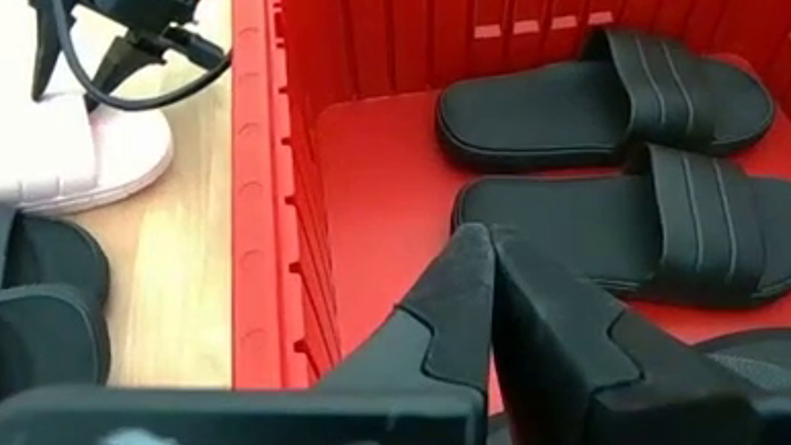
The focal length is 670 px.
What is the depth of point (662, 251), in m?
0.419
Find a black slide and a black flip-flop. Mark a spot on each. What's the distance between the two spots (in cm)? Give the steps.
Black slide: pixel (556, 115), depth ≈ 51.9 cm
Black flip-flop: pixel (689, 234), depth ≈ 42.2 cm
Gap across the image ≈ 10.3 cm
Depth gap = 51.9 - 42.2 = 9.7 cm
Distance = √(gap across the image² + depth gap²) = √(10.3² + 9.7²) = 14.1 cm
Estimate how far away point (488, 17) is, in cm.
52.6
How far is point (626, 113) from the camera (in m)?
0.522
